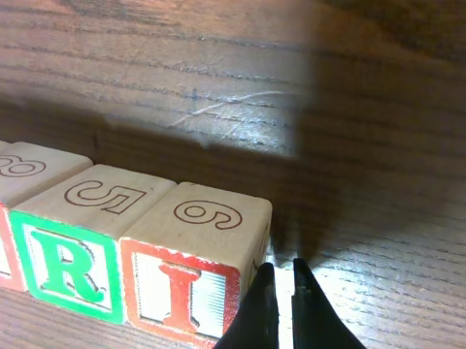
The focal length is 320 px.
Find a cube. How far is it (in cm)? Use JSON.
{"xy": [70, 223], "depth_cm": 7.4}
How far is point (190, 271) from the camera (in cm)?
7.2
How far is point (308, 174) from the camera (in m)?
0.087
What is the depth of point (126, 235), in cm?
7.3
